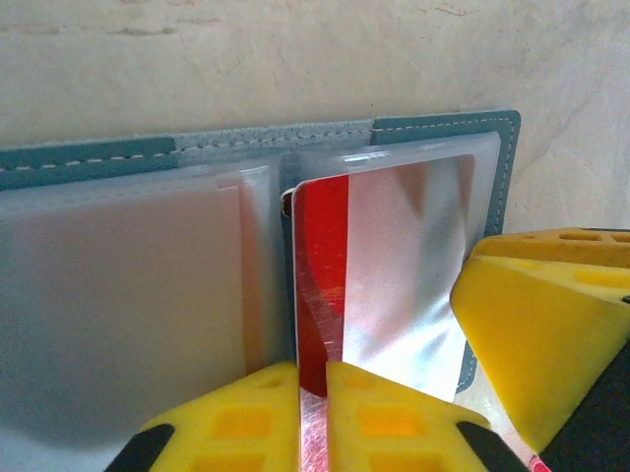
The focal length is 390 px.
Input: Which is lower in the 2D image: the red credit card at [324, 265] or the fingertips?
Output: In the 2D image, the fingertips appear lower than the red credit card at [324, 265].
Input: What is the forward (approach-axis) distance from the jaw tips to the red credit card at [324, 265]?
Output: 0.8 cm forward.
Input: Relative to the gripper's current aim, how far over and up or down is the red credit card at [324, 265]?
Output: Slide 0.3 cm to the right and 2.8 cm up.
